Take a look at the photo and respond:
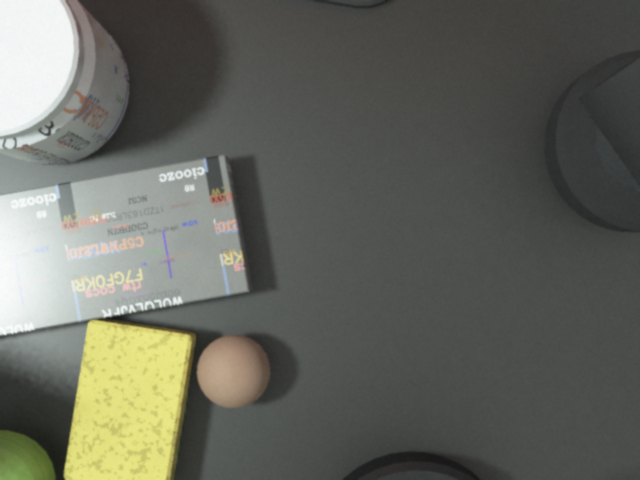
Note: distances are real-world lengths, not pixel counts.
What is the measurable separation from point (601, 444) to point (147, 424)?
25.5 cm

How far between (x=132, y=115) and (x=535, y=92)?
23.1 centimetres

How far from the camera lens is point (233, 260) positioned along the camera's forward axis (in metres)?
0.53

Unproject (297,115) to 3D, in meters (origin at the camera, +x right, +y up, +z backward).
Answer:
(-0.013, 0.071, -0.558)

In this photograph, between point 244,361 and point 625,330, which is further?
point 625,330

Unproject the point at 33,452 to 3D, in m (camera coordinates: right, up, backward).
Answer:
(-0.153, -0.113, -0.519)

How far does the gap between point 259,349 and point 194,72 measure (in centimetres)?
16.3

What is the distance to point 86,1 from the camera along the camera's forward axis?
559mm

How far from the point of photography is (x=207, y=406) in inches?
21.83

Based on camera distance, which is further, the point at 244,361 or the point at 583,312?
the point at 583,312

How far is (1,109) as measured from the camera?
17.65 inches

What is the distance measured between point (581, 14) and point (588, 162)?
95 mm

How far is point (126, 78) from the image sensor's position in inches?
21.46

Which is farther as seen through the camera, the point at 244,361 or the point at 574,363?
the point at 574,363

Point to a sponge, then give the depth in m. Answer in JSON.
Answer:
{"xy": [130, 401], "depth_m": 0.526}

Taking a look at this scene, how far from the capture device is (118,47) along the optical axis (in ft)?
1.81

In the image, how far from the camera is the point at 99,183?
53.1 cm

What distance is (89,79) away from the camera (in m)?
0.47
